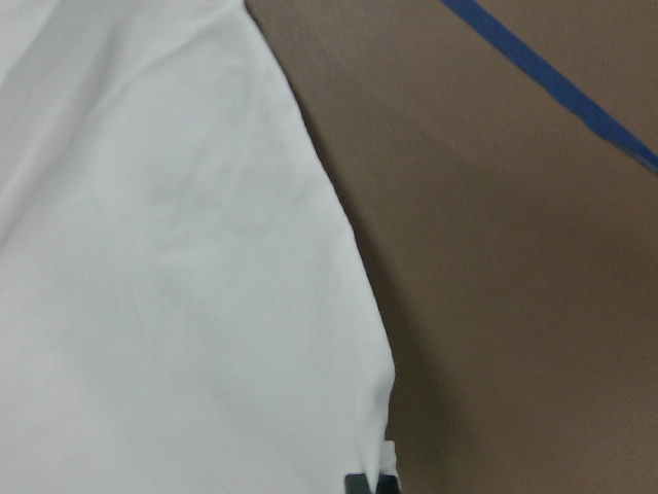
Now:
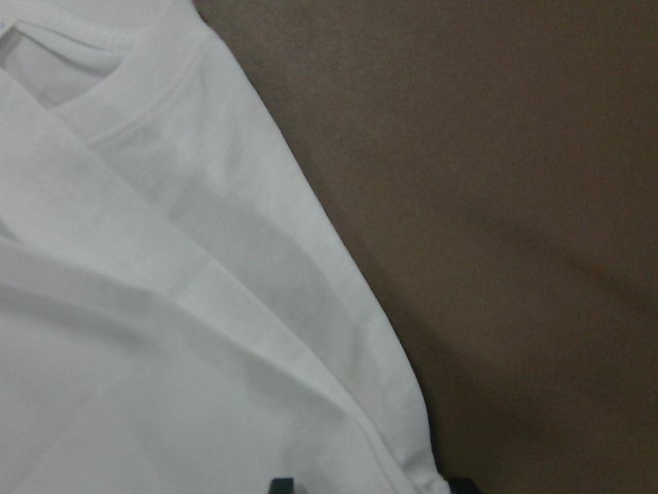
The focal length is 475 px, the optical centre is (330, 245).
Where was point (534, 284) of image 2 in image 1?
out of view
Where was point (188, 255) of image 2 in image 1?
out of view
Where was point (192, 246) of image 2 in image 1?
out of view
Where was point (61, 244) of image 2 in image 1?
out of view
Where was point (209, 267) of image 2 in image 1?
out of view
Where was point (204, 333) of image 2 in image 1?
out of view
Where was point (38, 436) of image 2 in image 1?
out of view
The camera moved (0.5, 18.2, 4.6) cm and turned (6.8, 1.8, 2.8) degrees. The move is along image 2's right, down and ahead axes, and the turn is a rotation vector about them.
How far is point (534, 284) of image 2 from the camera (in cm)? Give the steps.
In image 1: out of view, so can't triangulate
Depth ~ 15.2 cm
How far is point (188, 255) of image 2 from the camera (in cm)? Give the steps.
In image 1: out of view, so can't triangulate
Depth ~ 17.8 cm
